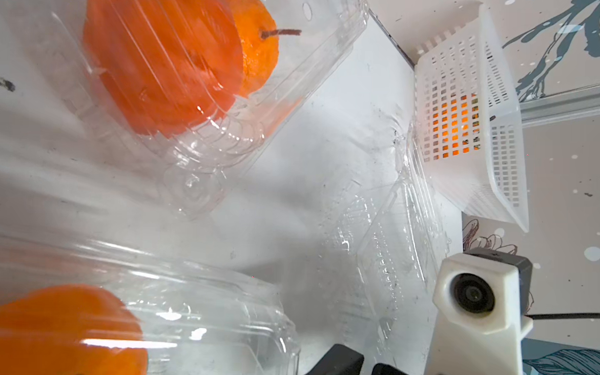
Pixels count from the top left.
the point at column 367, row 268 depth (inches):
16.0
the point at column 361, row 221 depth (from camera) (inches):
15.9
distant one of the point at column 541, row 361, the point at column 510, row 311:
point at column 541, row 361
estimated depth of the point at column 383, row 85 (inches):
19.5
viewer distance to the point at column 355, row 217 (inches):
15.5
camera range to the point at column 393, row 180 (inches):
19.4
